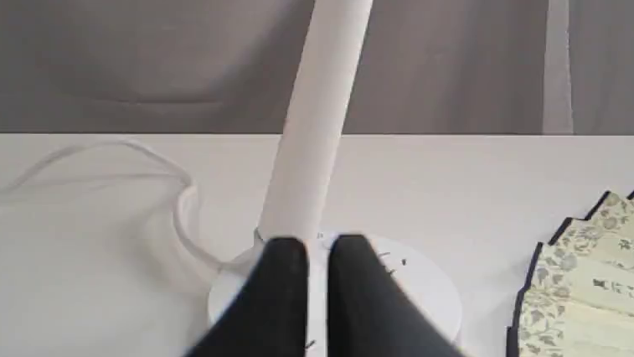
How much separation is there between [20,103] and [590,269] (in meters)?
1.24

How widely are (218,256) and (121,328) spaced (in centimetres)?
8.9

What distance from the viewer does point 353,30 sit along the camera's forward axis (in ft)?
1.18

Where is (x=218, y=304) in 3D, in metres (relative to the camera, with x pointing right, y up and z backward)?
(-0.055, -0.070, -0.428)

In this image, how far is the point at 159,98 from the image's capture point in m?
1.46

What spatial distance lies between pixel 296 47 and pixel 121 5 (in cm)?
34.0

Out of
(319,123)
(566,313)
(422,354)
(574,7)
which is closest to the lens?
(422,354)

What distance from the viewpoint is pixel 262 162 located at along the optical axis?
0.65m

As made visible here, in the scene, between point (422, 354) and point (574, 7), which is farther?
point (574, 7)

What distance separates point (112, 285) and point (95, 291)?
0.01 meters

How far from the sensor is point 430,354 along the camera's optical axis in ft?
0.27

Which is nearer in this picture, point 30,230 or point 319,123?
point 319,123

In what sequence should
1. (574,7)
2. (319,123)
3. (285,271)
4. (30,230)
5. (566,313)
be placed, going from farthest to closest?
(574,7), (30,230), (566,313), (319,123), (285,271)

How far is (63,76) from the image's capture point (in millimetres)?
1450

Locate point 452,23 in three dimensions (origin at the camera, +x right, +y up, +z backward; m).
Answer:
(0.252, 0.288, -1.383)

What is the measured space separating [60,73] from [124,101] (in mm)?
132

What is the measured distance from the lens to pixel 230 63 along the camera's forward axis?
1.44 metres

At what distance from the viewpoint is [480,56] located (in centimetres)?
140.1

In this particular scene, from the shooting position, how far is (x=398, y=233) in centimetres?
55.5

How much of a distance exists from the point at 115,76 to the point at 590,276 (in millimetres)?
1136

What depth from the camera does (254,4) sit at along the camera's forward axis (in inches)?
54.86

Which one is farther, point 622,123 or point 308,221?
point 622,123

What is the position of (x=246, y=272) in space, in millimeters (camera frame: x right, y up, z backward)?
(-41, -55, -447)
